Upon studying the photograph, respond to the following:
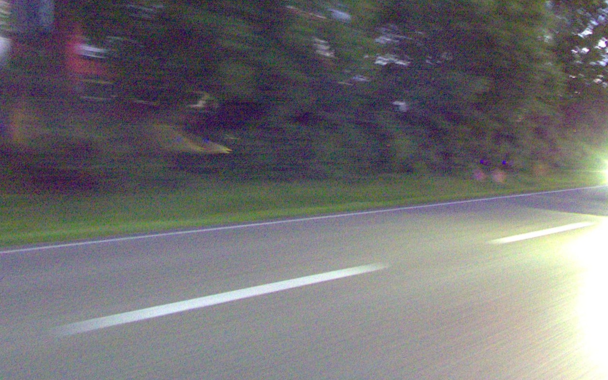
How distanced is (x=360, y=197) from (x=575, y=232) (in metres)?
6.60

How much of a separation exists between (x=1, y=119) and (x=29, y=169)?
1225 millimetres

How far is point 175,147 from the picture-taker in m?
13.5

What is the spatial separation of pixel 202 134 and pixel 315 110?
4.11 m

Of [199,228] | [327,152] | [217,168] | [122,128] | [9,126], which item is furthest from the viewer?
[327,152]

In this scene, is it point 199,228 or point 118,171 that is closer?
point 199,228

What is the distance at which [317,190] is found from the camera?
46.4ft

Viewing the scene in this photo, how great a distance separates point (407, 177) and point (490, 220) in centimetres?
810

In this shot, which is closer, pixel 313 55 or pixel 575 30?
pixel 313 55

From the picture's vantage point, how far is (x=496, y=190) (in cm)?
1619

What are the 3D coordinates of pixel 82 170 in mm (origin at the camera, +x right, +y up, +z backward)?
(-5267, 466, -12024)

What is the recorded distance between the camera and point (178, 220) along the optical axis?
1027cm

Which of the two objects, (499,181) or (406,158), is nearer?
(406,158)

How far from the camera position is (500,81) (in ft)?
63.4

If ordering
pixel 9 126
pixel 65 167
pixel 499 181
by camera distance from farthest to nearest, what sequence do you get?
pixel 499 181, pixel 65 167, pixel 9 126

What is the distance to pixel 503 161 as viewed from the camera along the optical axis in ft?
73.1

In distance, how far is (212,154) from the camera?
14091 millimetres

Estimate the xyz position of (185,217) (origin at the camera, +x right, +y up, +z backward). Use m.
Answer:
(-2.51, -0.55, -10.68)

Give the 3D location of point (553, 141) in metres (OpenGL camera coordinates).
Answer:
(14.26, 2.65, -26.51)

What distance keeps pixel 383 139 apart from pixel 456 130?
4.19m

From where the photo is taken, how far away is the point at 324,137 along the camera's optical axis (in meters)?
16.2

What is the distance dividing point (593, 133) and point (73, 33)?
3274cm

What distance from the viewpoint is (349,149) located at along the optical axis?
55.0 feet
